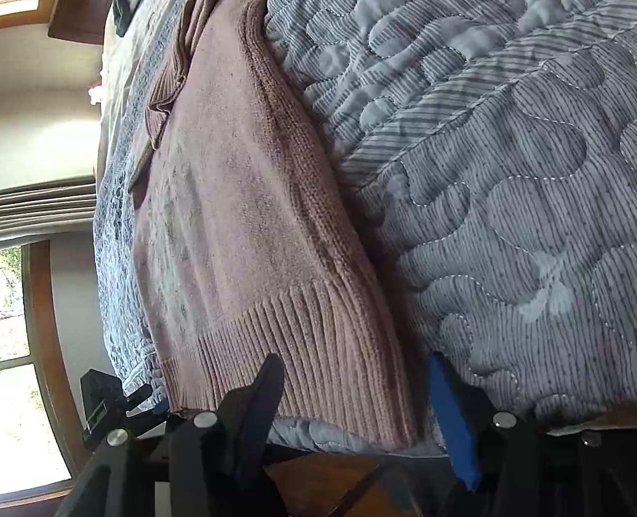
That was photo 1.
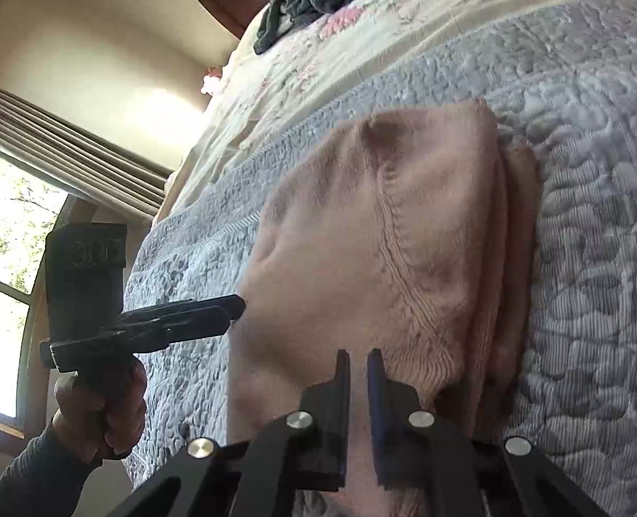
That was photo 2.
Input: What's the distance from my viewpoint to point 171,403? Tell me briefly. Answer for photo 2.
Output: Looks like 42.7 cm.
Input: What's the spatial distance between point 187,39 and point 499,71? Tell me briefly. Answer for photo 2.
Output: About 235.2 cm.
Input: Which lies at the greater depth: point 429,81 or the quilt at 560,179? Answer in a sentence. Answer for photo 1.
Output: Point 429,81 is more distant.
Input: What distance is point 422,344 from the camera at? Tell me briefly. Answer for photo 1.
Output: 11.8 cm.
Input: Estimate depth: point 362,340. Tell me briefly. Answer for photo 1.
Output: Approximately 12.8 cm.
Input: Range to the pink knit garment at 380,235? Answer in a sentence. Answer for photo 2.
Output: I'd say 17.2 cm.
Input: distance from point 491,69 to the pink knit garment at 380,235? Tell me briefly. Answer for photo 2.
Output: Around 21.9 cm.
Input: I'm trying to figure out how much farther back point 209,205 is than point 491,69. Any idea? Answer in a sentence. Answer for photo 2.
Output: Point 209,205 is farther by 44.8 cm.
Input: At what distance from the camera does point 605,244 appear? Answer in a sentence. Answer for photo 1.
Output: I'd say 6.1 cm.
